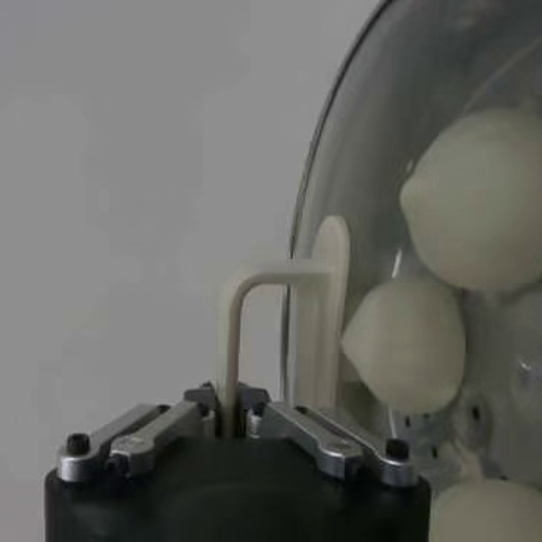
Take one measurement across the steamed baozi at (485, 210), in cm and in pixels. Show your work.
True size ≈ 7.4 cm
Edge pixels: (449, 284), (534, 113)
Apparent size = √((534 - 449)² + (284 - 113)²) = 191 px
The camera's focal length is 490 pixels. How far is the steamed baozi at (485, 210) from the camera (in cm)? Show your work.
Distance = focal length · true size / apparent size = 490 · 7.4 / 191 = 19.0 cm
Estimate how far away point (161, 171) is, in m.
0.444
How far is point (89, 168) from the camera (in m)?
0.437
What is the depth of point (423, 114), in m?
0.232
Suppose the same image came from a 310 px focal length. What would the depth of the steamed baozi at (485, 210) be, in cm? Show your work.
Distance = focal length · true size / apparent size = 310 · 7.4 / 191 = 12.0 cm
